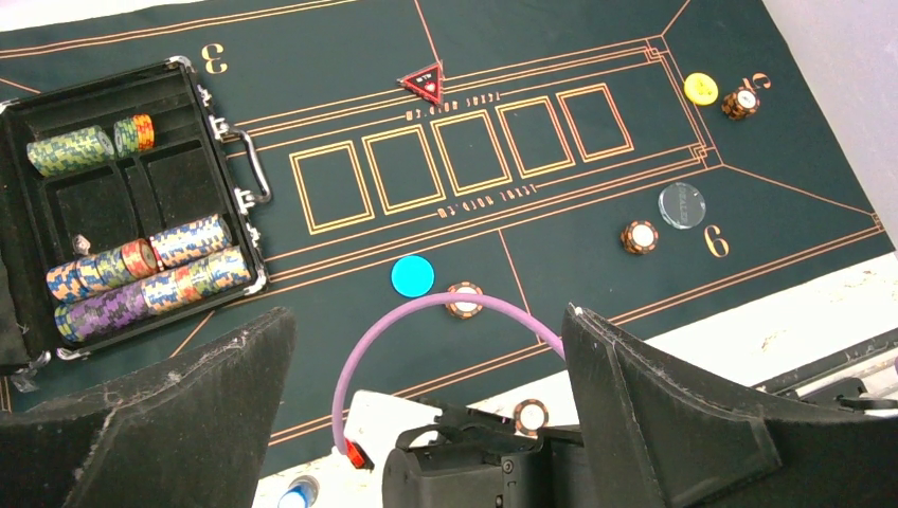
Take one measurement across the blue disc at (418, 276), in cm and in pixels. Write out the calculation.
Real span ≈ 5.0 cm
Opposite edges: (391, 276), (433, 276)
Span in the image = 433 - 391 = 42 px
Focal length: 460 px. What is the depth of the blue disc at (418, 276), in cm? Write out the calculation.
Distance = focal length · real span / span in the image = 460 · 5.0 / 42 = 54.8 cm
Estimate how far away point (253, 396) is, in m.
0.12
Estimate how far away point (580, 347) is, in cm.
13.2
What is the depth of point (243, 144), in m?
0.56
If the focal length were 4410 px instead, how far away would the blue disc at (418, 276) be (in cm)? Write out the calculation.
Distance = focal length · real span / span in the image = 4410 · 5.0 / 42 = 525.0 cm
